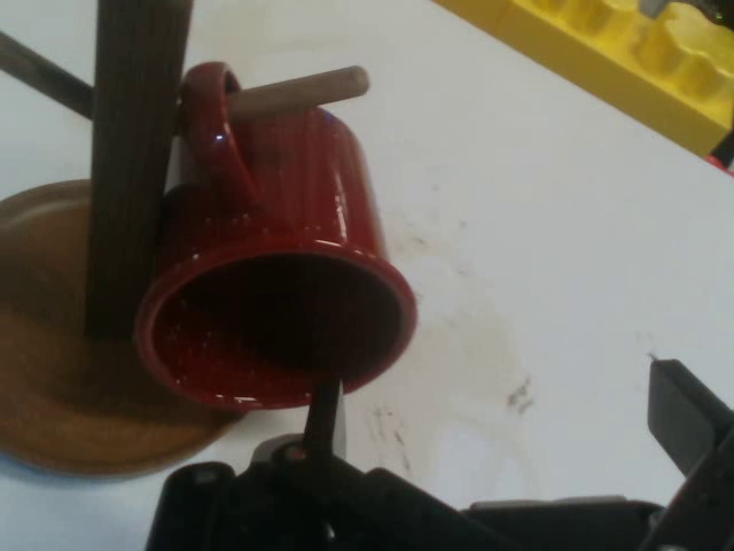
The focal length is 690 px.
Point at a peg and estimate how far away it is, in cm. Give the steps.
Location: (301, 90)
Endpoints: (228, 109), (368, 79)
Size in the image = sqrt((368 - 228)^2 + (109 - 79)^2) = 143 px
Physical size: about 4.6 cm
Depth = focal length * physical size / size in the image = 690 * 4.6 / 143 = 22.2 cm
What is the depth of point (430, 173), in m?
0.464
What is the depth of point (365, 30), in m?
0.535
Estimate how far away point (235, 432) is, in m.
0.316
